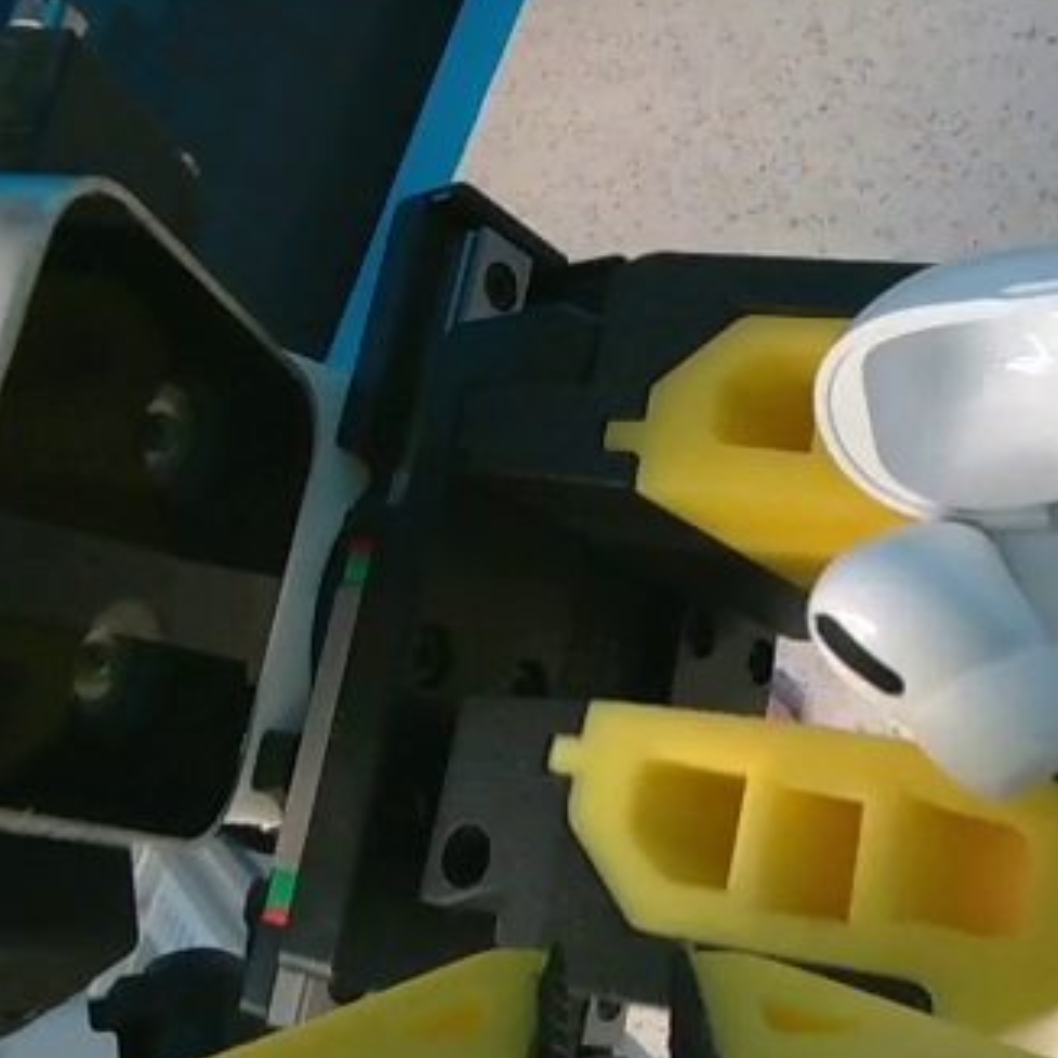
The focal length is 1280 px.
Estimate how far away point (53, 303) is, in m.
0.08
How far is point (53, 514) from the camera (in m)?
0.09
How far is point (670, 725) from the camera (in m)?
0.11
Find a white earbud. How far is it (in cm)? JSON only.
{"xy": [923, 615], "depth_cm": 9.6}
